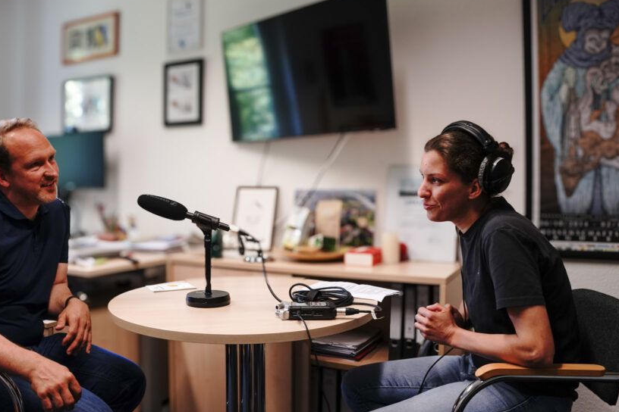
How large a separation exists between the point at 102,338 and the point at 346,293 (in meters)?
1.38

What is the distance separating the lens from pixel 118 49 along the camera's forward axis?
125 inches

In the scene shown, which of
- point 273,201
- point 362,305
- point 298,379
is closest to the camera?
point 362,305

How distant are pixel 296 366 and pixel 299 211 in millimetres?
724

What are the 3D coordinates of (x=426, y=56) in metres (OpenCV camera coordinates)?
(0.54, -0.69, 2.30)

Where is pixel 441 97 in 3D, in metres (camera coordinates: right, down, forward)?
(0.60, -0.50, 2.28)

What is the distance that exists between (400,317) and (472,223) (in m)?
0.71

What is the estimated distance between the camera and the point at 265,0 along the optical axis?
2667mm

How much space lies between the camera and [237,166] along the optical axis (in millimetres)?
2770

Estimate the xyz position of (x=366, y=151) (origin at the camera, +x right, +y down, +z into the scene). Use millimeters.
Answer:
(274, -269, 2424)

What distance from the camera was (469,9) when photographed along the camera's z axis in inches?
87.2

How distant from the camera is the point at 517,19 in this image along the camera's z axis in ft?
7.01

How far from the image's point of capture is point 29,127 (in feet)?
4.88

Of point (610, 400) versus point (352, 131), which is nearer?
point (610, 400)

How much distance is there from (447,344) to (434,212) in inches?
14.0

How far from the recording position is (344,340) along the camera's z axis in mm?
1982

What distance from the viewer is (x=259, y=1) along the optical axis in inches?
106

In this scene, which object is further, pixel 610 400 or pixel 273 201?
pixel 273 201

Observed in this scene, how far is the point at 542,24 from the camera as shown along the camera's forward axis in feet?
6.79

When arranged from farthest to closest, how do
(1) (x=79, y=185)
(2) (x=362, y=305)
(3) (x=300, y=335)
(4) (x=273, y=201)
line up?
(1) (x=79, y=185) → (4) (x=273, y=201) → (2) (x=362, y=305) → (3) (x=300, y=335)

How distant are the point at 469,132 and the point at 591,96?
992 millimetres

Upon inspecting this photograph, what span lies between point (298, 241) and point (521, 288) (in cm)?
126
